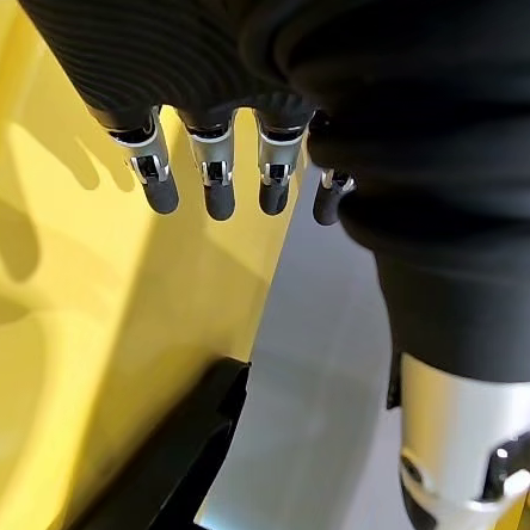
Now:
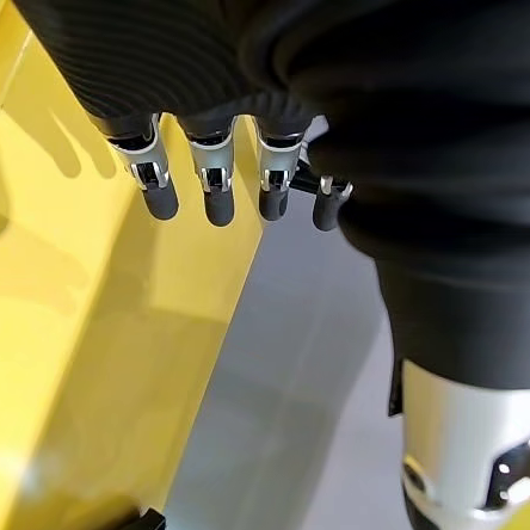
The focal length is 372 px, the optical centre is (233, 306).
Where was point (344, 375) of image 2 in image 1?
[387, 351]
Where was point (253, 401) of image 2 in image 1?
[294, 382]
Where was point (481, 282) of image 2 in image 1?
on the gripper
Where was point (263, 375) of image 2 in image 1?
[303, 355]
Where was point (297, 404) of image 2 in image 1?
[340, 383]
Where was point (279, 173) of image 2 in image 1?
on the gripper
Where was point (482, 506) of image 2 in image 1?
on the gripper
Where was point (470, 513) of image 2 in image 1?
on the gripper
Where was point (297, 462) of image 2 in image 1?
[343, 442]
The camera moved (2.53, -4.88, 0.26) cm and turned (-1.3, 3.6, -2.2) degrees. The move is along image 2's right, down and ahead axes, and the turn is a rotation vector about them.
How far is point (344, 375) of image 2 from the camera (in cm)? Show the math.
Match in image 1: (387, 351)
Lens distortion: small
With the camera's turn undone = (387, 351) rotated by (1.3, -3.6, 2.2) degrees = (358, 347)
Shift in y = 347 - 375 = -28 px
Pixels from centre = 347 - 306 = 41 px
Depth = (focal length · move down - pixels from centre · move ahead) / shift = (372 · (-4.88) - 41 · 0.26) / (-28) = (-1815.36 - 10.66) / (-28) = -1826.02 / (-28) = 65.2 cm
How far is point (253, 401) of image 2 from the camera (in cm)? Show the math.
Match in image 1: (294, 382)
Lens distortion: small
With the camera's turn undone = (294, 382) rotated by (1.3, -3.6, 2.2) degrees = (267, 374)
Shift in y = 374 - 401 = -27 px
Pixels from centre = 374 - 306 = 68 px
Depth = (focal length · move down - pixels from centre · move ahead) / shift = (372 · (-4.88) - 68 · 0.26) / (-27) = (-1815.36 - 17.68) / (-27) = -1833.04 / (-27) = 67.9 cm
